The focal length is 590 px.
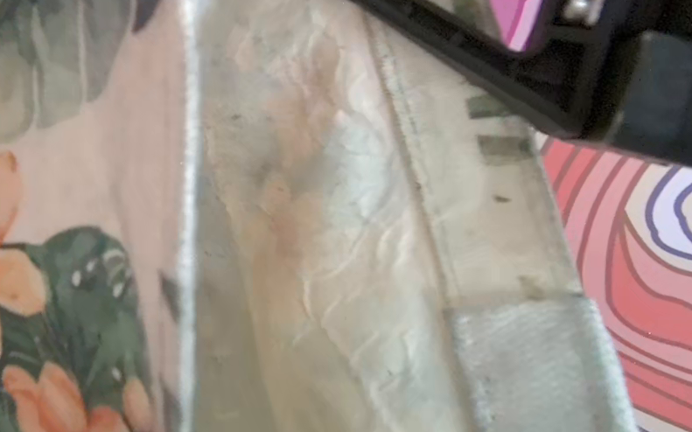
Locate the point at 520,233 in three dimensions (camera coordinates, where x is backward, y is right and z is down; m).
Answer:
(-0.197, 0.046, 0.003)

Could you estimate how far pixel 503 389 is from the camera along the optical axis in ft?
0.68

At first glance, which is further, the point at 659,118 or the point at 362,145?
the point at 362,145

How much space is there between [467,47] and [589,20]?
2.6cm

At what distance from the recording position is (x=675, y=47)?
0.12 meters

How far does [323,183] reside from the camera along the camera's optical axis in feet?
0.67

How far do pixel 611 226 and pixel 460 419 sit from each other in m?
0.34

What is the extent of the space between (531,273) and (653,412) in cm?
43.1

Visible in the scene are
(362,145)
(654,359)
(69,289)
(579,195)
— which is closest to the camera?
(69,289)

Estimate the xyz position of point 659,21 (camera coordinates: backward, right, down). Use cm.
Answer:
(-14.1, 6.0, -3.8)

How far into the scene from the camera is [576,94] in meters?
0.15

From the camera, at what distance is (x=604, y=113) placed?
0.14 m

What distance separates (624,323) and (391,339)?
0.38 metres

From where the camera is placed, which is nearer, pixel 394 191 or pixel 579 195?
pixel 394 191

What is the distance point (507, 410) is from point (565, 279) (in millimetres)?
41

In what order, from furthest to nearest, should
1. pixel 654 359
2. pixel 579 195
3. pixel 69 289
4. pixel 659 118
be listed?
pixel 654 359 → pixel 579 195 → pixel 659 118 → pixel 69 289

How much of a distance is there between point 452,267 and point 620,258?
1.160 feet

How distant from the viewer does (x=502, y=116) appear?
0.622ft

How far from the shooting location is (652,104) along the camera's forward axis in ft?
0.41

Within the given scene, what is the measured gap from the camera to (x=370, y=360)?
208 mm

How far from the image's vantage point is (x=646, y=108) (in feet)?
0.41

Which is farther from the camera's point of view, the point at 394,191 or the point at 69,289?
the point at 394,191

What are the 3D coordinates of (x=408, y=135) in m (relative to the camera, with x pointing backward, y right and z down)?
(-0.199, 0.017, -0.025)
